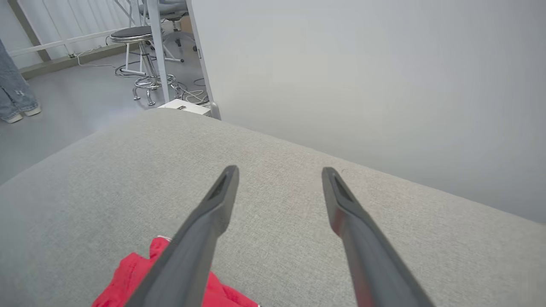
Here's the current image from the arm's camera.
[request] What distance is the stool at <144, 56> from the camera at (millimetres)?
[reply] 1429 millimetres
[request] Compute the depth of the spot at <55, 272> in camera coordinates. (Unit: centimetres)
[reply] 27.1 centimetres
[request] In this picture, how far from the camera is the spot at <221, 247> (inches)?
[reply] 11.1 inches
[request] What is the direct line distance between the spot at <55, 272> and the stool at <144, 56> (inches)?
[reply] 61.0 inches
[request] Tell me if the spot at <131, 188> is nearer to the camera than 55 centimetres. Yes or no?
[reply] Yes
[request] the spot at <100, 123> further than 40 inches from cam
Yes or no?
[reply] Yes
